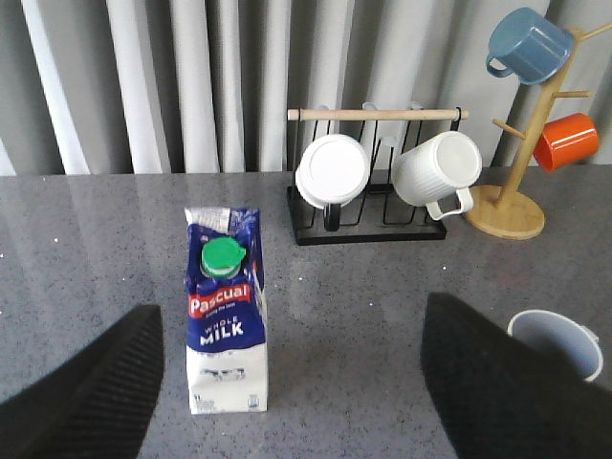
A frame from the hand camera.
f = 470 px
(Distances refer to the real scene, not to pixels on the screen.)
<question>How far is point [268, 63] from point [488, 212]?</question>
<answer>16.3 inches</answer>
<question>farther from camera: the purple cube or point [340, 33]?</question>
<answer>Not in view</answer>
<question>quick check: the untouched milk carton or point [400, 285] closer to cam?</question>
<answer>The untouched milk carton</answer>
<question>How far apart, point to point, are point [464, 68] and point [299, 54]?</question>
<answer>10.2 inches</answer>
